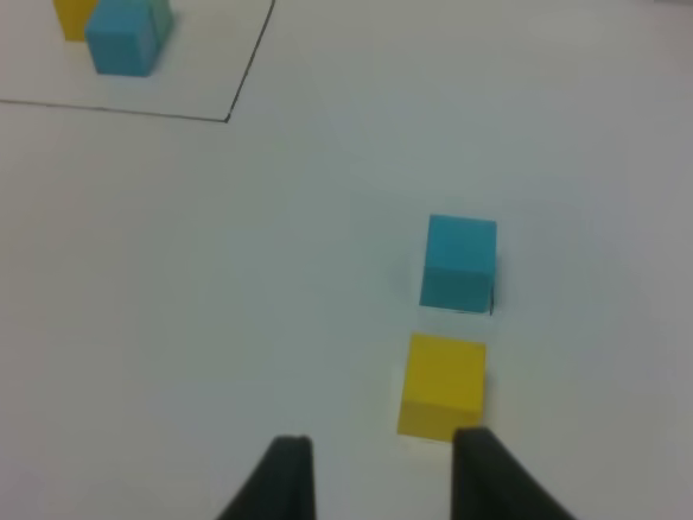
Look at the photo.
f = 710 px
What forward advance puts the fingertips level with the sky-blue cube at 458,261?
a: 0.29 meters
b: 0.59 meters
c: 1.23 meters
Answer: a
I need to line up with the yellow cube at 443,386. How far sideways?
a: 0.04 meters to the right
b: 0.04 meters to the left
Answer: a
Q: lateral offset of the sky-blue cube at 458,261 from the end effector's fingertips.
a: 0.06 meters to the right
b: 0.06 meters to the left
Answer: a
